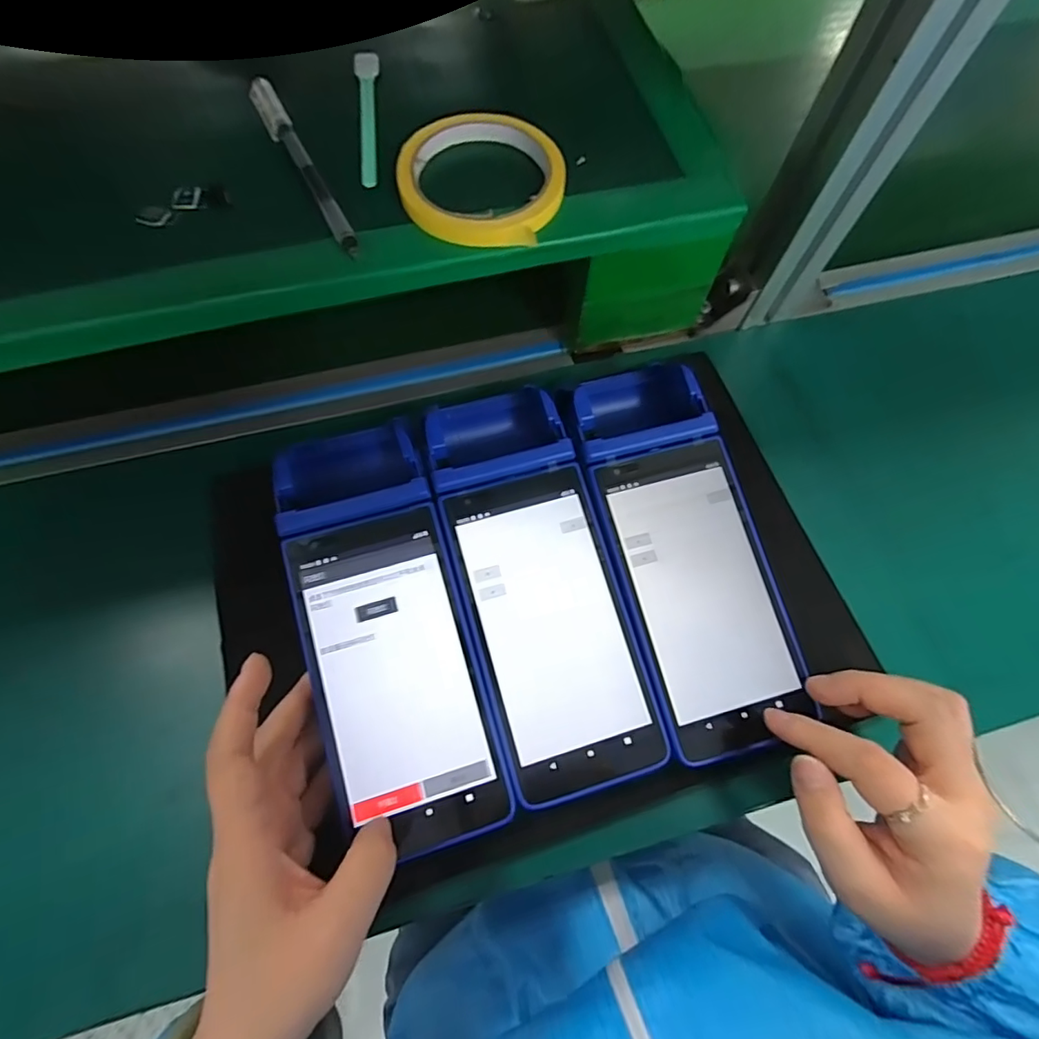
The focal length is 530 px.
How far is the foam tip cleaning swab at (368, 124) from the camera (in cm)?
31.2
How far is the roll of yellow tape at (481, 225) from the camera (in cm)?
28.8
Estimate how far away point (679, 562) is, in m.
0.275
